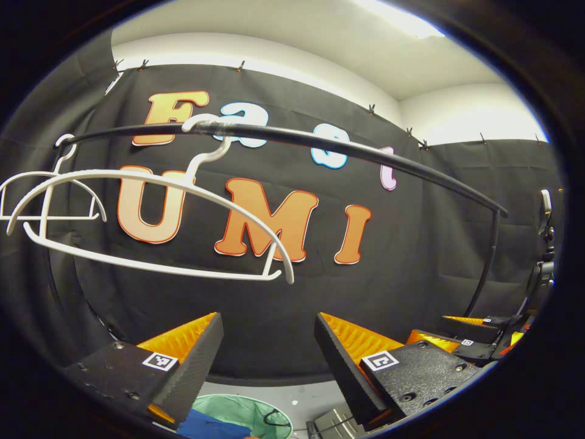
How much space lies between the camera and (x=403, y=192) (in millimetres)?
662

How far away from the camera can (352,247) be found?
70.8 centimetres

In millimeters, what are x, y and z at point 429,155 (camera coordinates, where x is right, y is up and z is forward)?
(576, 297, 619)

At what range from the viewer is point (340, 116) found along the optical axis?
2.190 ft

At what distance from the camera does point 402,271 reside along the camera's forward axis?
2.276ft

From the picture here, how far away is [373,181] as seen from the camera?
26.63 inches

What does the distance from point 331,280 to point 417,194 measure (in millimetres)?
517

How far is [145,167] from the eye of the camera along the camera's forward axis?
46.2 centimetres

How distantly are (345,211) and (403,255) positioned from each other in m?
0.326

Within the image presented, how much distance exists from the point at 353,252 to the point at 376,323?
1.464 feet

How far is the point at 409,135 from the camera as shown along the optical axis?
63.2 cm

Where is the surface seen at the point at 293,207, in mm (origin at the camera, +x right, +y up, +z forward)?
(4, 48, 658)

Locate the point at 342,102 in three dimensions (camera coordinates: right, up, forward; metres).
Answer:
(0.221, 0.547, 0.656)

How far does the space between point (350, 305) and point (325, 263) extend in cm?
25.8

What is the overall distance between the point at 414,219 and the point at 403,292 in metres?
0.357

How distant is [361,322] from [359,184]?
0.683m

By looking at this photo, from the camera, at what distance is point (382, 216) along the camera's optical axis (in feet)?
2.254

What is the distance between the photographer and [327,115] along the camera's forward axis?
0.665 m
